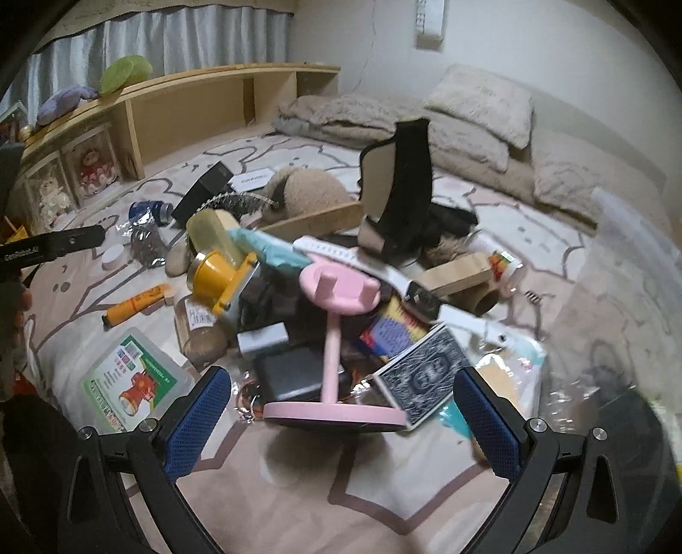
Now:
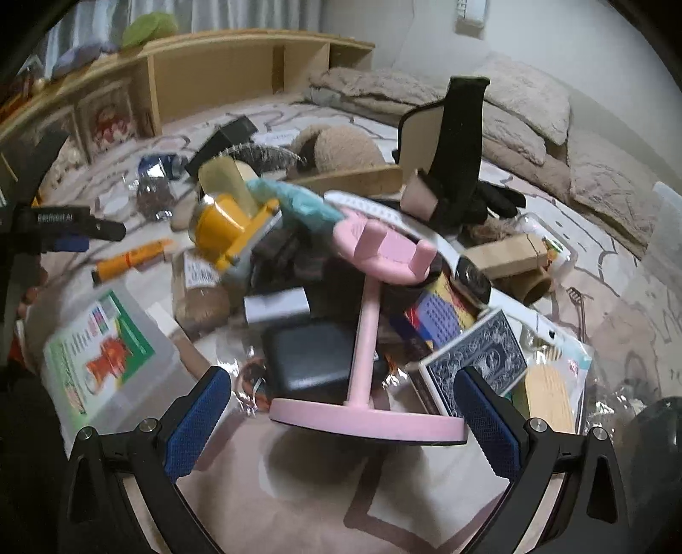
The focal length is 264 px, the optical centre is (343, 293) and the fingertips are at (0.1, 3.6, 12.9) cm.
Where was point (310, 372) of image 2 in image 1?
[293, 385]
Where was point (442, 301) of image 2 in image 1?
[394, 322]
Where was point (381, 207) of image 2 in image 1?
[340, 249]
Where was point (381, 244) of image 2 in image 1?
[334, 287]
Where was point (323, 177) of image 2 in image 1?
[293, 220]
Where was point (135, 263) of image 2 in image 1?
[140, 307]
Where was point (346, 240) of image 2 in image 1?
[309, 284]
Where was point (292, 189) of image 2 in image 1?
[266, 242]
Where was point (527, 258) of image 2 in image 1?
[471, 275]
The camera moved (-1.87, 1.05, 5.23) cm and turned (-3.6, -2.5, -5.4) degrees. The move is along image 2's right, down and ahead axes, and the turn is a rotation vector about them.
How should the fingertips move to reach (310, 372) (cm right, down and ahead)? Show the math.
Same point in image 1: (293, 385)
Lens distortion: too large to triangulate
Depth by eye ~ 15.3 cm
Right of the camera = (x - centre x) * depth / focal length = (310 - 343) * 15.3 / 264 = -1.9 cm
Down from the camera = (y - centre y) * depth / focal length = (372 - 293) * 15.3 / 264 = 4.6 cm
Offset = (right, down, depth) - fingertips = (-1.9, 4.6, 15.3) - (0.1, 3.6, 12.9) = (-2.0, 1.0, 2.4) cm
Between the fingers? no
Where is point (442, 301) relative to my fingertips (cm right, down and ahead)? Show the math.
Same point in image 1: (394, 322)
Lens distortion: too large to triangulate
Depth by eye ~ 19.2 cm
Right of the camera ~ 7.6 cm
Down from the camera ~ 0.6 cm
Offset = (right, down, depth) - fingertips = (7.6, 0.6, 19.2) - (0.1, 3.6, 12.9) = (7.5, -3.0, 6.3) cm
Between the fingers? no
